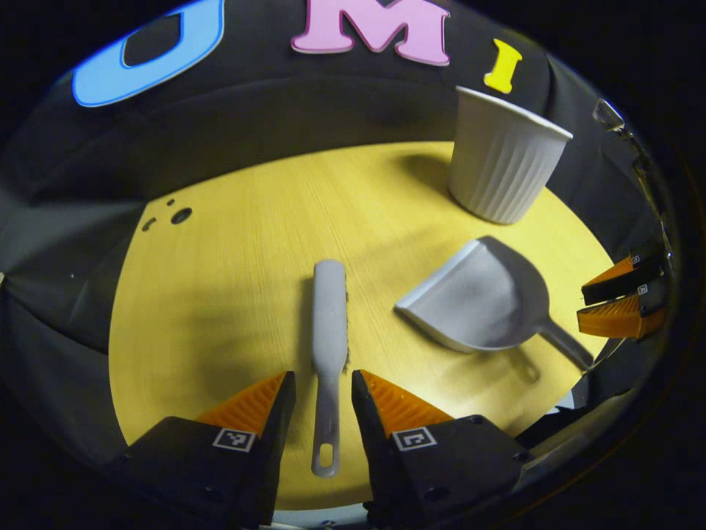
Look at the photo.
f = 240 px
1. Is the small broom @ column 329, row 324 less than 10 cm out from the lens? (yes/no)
No
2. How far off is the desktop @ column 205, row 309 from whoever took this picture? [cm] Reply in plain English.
The range from the camera to the desktop @ column 205, row 309 is 26.9 cm.
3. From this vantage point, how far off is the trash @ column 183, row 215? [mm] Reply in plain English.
The camera is separated from the trash @ column 183, row 215 by 387 mm.
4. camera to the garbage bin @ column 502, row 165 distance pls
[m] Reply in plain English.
From where the picture was taken, the garbage bin @ column 502, row 165 is about 0.288 m away.
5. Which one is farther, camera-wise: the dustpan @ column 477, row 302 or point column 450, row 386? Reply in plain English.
Between the dustpan @ column 477, row 302 and point column 450, row 386, the one lying at greater depth is the dustpan @ column 477, row 302.
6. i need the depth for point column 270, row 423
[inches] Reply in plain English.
In camera coordinates, point column 270, row 423 has a depth of 2.9 in.
